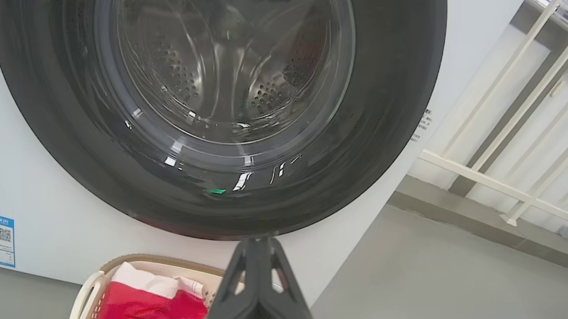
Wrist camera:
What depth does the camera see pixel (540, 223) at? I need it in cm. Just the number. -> 195.1
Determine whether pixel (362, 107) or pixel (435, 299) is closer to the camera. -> pixel (362, 107)
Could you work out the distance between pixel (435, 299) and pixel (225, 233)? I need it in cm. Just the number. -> 83.6
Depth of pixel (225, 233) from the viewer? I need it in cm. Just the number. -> 49.1
